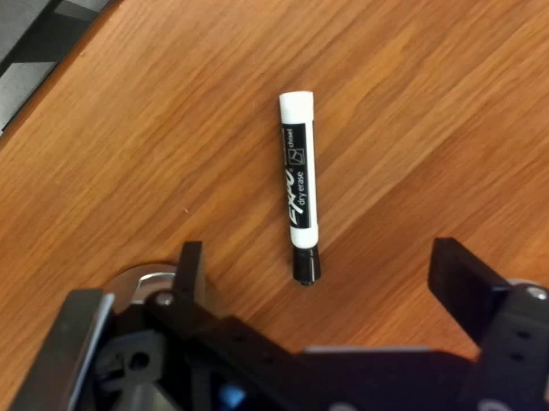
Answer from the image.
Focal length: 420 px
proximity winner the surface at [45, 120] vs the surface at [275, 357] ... The surface at [275, 357]
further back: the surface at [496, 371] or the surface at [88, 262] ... The surface at [88, 262]
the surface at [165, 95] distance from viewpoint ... 0.235 m
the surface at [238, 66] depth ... 0.236 m
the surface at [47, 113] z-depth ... 0.230 m
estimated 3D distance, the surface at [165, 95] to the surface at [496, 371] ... 0.208 m
